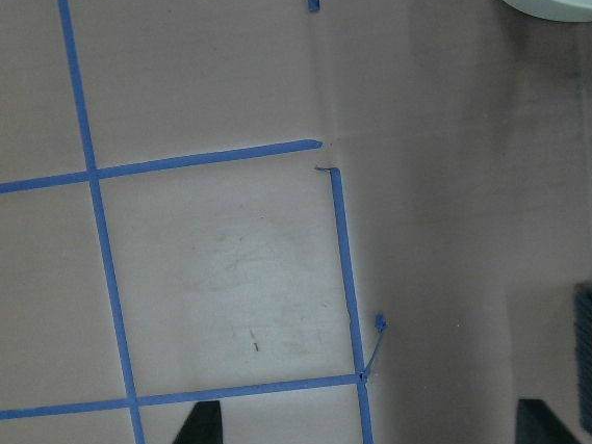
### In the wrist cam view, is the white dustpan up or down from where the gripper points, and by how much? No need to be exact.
Roughly 9 in up.

